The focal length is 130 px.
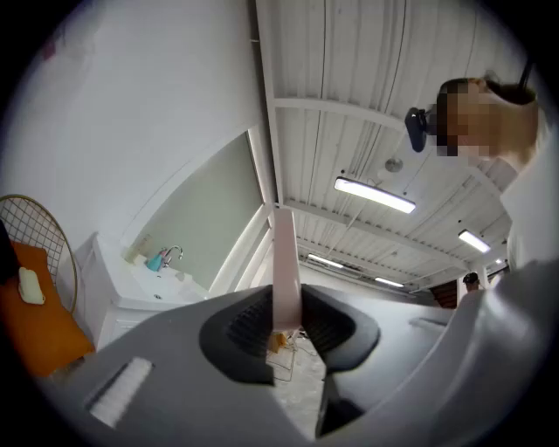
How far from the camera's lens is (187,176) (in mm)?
869

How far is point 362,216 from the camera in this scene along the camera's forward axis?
2.315 meters

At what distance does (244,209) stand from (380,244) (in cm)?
313.5

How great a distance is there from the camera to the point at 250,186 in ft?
6.728

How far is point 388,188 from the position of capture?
1.620 meters

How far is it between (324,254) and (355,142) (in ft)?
10.195

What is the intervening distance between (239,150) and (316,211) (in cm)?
178.3

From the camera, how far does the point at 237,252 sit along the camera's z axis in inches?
83.87

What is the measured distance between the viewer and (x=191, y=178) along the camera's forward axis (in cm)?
105.4

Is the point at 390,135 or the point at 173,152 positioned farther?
the point at 390,135

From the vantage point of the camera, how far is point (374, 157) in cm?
141.6

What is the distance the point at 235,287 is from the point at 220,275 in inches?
36.62

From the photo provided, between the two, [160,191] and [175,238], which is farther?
[175,238]

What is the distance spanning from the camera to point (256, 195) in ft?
7.670

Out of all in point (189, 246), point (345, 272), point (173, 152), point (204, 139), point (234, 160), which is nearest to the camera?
point (173, 152)

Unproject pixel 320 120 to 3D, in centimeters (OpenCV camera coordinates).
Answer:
(48.2, -123.4, 133.8)

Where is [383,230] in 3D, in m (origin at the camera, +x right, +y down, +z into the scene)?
(2.031, 0.194, 2.255)

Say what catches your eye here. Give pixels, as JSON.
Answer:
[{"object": "dish", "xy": [286, 262]}, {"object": "sink", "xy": [151, 282]}]
